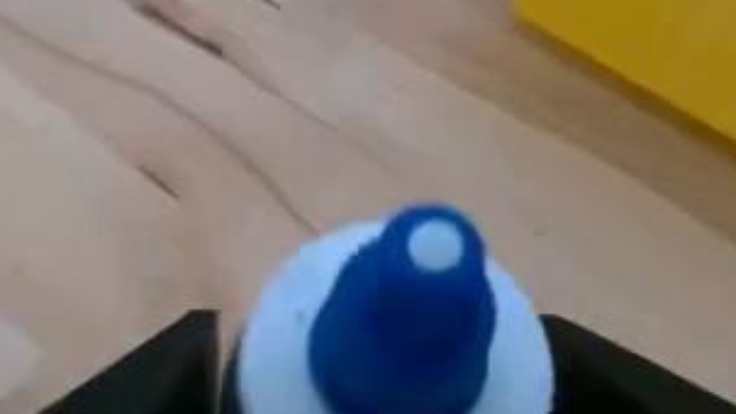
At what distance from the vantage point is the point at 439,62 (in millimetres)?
200

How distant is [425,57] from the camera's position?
200mm

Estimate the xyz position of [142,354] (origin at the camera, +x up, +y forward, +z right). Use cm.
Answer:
(-1.7, 8.7, -2.6)

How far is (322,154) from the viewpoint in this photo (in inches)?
7.33

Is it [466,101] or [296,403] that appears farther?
[466,101]

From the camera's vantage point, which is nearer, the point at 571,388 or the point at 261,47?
the point at 571,388

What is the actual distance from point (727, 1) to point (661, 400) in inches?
3.95

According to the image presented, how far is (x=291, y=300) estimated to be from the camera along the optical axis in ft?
0.25

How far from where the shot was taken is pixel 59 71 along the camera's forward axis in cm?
19.2

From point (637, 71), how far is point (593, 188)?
31mm

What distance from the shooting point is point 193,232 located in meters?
0.18

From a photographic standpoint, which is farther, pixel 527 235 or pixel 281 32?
pixel 281 32

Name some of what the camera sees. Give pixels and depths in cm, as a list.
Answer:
- blue-capped bottle [398,378]: 6.1 cm

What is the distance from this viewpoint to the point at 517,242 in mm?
179

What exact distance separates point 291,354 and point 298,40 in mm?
141

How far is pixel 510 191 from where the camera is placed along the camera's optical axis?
18.5cm

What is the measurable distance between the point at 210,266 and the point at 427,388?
11.8cm

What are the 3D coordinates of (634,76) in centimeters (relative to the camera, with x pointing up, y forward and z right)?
(3.1, 19.5, 6.4)
